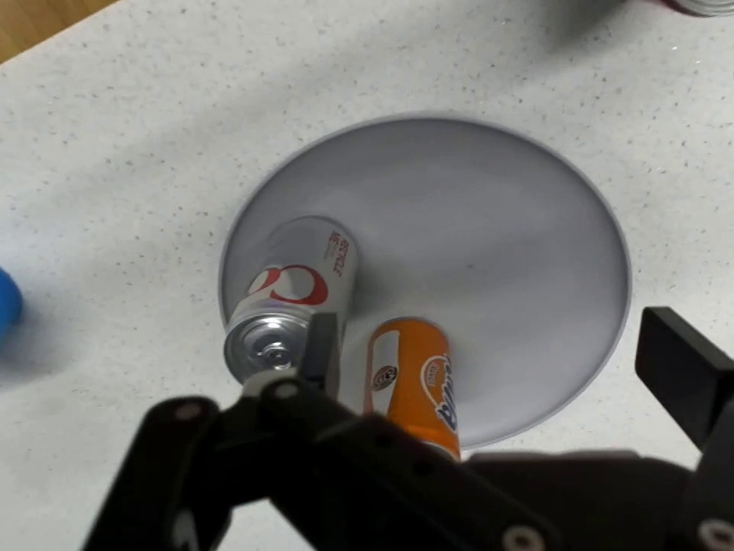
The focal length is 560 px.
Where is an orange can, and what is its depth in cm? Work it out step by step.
Pixel: (410, 372)
Edge pixels: (365, 394), (452, 387)
Apparent span = √((452 - 365)² + (394 - 387)²) = 87 px
Real span ≈ 5.3 cm
Distance from the camera = focal length × real span / apparent span = 560 × 5.3 / 87 = 34.1 cm
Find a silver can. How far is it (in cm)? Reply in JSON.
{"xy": [302, 285], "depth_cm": 27.5}
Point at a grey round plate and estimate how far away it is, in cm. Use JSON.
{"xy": [482, 226], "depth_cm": 34.5}
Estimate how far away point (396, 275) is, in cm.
36.5
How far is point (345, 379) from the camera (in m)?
0.414
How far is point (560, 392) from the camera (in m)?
0.407
